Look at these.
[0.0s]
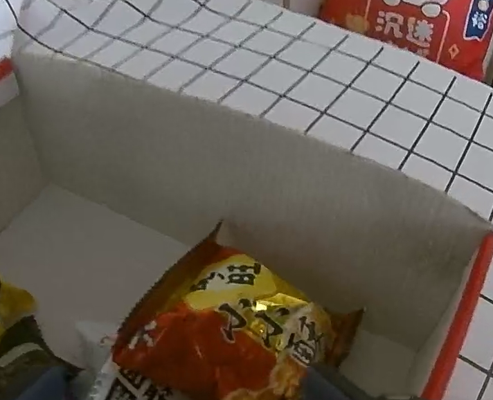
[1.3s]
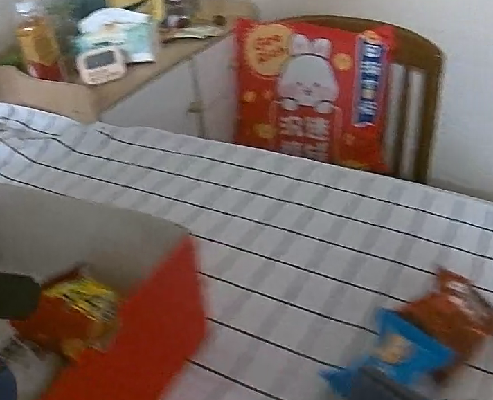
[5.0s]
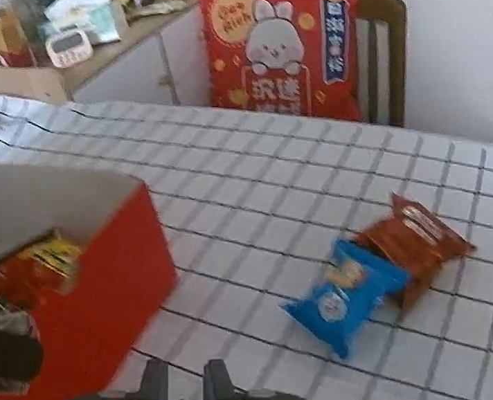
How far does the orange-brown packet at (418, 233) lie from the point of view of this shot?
Approximately 0.388 m.
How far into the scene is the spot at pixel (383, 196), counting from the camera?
0.504 m from the camera.
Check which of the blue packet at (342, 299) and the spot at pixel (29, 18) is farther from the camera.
I think the spot at pixel (29, 18).
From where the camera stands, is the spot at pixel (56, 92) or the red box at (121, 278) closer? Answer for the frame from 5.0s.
Pretty sure it's the red box at (121, 278).
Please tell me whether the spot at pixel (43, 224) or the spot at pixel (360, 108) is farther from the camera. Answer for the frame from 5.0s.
Looks like the spot at pixel (360, 108).
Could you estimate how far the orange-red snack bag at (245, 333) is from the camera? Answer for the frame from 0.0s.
Its depth is about 0.209 m.
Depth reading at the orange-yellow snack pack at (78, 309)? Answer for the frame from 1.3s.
Somewhere near 0.378 m.
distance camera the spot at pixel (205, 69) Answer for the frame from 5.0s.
Somewhere near 1.191 m.
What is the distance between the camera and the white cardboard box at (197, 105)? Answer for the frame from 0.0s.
Maybe 0.241 m.
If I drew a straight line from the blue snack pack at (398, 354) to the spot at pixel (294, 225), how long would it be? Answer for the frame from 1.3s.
It's about 0.225 m.
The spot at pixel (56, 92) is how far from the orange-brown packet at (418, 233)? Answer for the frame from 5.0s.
Around 0.648 m.
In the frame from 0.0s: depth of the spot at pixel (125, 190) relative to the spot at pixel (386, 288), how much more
Around 0.063 m, I think.
